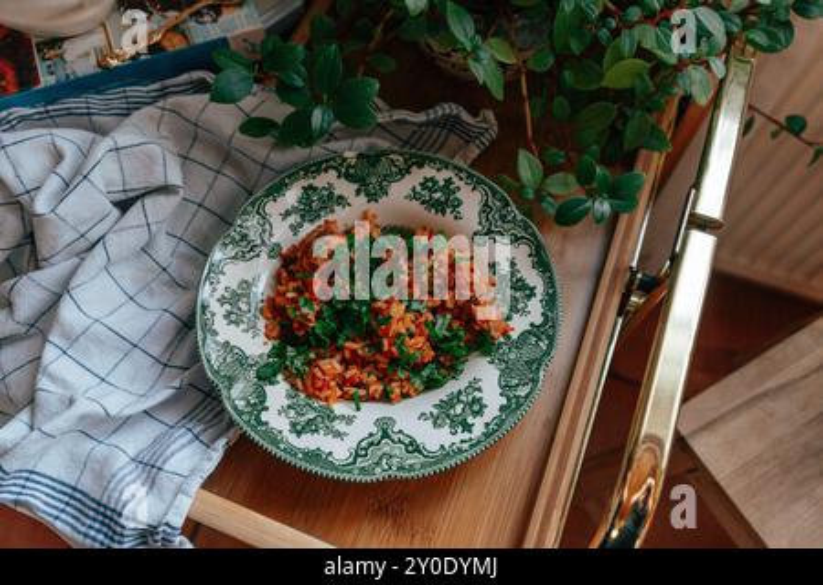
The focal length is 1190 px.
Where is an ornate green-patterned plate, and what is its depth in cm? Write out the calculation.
Position in the image: (377, 423)
Edges: (198, 302), (556, 335)
Size in pixels = sqrt((556 - 198)^2 + (335 - 302)^2) = 360 px
True size: about 26.2 cm
Depth = focal length * true size / size in pixels = 1190 * 26.2 / 360 = 86.6 cm
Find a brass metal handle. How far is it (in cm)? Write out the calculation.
Position in the image: (679, 322)
Edges: (620, 545), (745, 52)
Size in pixels = sqrt((745 - 620)^2 + (545 - 52)^2) = 509 px
True size: about 31.2 cm
Depth = focal length * true size / size in pixels = 1190 * 31.2 / 509 = 72.9 cm
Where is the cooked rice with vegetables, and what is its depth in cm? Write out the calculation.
Position in the image: (368, 331)
Edges: (264, 319), (505, 335)
Size in pixels = sqrt((505 - 264)^2 + (335 - 319)^2) = 242 px
True size: about 17.7 cm
Depth = focal length * true size / size in pixels = 1190 * 17.7 / 242 = 87.0 cm
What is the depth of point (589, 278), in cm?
93.6
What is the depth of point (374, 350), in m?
0.868
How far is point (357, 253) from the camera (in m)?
0.883
